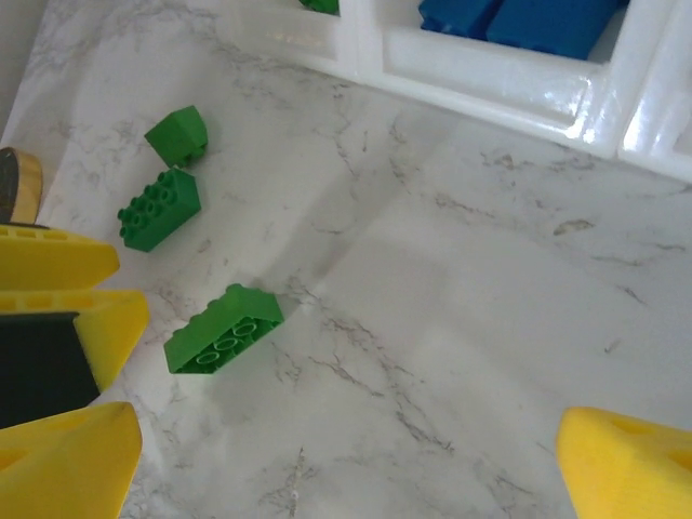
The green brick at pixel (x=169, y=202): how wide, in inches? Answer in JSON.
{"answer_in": 1.3}
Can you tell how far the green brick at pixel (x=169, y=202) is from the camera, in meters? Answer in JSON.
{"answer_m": 0.289}
